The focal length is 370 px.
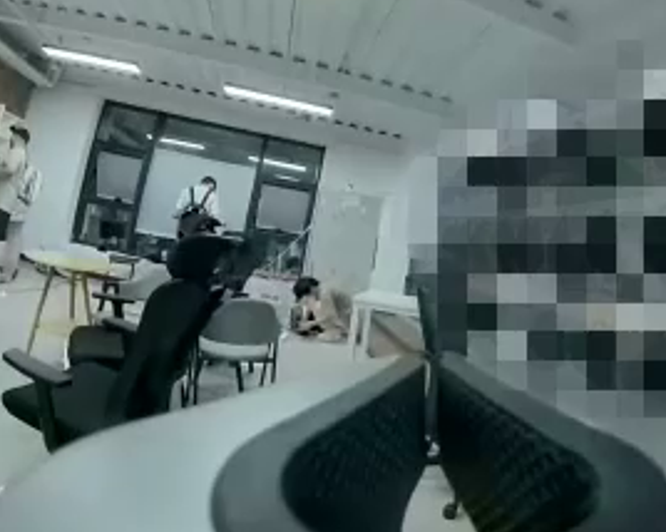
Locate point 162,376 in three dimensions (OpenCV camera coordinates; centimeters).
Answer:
(-56.0, 37.2, 125.6)

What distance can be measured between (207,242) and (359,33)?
246.4 cm

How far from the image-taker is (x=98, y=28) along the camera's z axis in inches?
125.54

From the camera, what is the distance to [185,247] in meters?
1.133

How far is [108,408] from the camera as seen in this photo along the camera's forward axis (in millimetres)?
1113

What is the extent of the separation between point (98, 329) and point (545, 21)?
3277mm

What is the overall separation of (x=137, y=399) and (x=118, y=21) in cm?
380.4

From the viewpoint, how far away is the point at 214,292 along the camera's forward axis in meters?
1.310

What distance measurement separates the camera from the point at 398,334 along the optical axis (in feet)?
14.014

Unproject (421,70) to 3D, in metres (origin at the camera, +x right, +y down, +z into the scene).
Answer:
(0.791, -1.844, 3.148)

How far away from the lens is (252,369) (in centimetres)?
318.3

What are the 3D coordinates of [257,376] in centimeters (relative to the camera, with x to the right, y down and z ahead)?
(-60.4, 87.5, 307.3)

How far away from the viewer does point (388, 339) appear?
417.7 cm

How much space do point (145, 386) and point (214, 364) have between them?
2.035m

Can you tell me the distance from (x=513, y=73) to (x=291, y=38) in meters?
2.027

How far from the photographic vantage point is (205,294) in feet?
4.123

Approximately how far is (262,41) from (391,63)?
1.268m

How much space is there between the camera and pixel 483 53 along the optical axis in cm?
257.1
